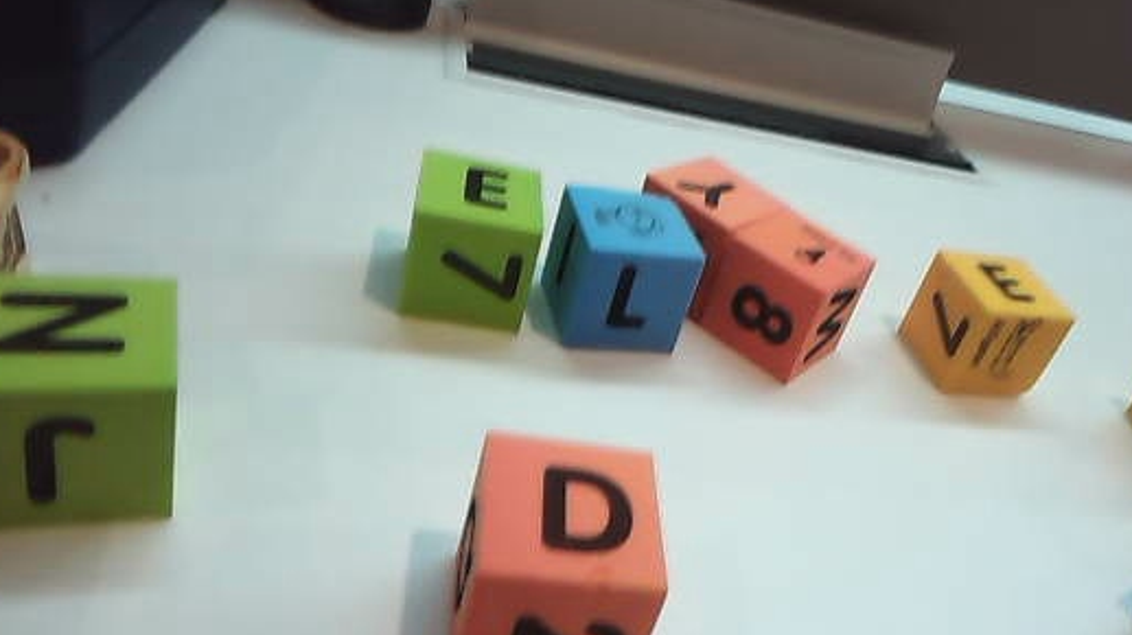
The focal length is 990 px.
depth at the yellow block at pixel (984, 322) - 44.9 cm
farther object (the red-orange block at pixel (559, 559) | the green block at pixel (478, 237)) - the green block
the yellow block at pixel (984, 322) width estimate - 6.9 cm
the green block at pixel (478, 237) length estimate - 6.9 cm
the green block at pixel (478, 237) width estimate - 4.9 cm
